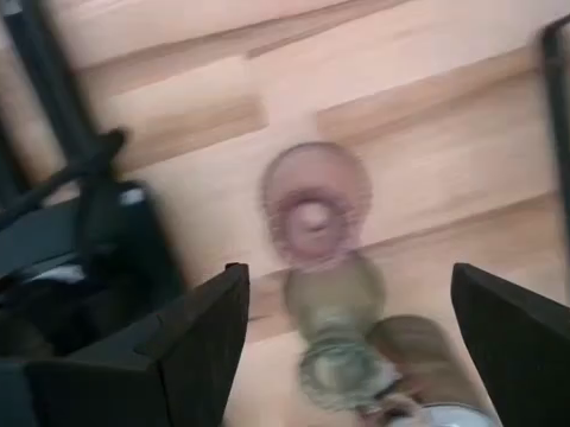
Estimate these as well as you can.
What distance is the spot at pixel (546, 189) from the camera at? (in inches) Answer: The camera is 9.2 inches from the spot at pixel (546, 189).
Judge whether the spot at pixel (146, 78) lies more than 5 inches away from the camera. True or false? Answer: true
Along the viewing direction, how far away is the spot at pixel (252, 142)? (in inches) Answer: I'd estimate 9.7 inches.
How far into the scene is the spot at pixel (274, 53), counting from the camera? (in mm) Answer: 234 millimetres, roughly.
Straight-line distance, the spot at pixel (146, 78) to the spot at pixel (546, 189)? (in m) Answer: Close to 0.263 metres.
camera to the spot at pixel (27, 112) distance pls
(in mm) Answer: 255 millimetres or so.
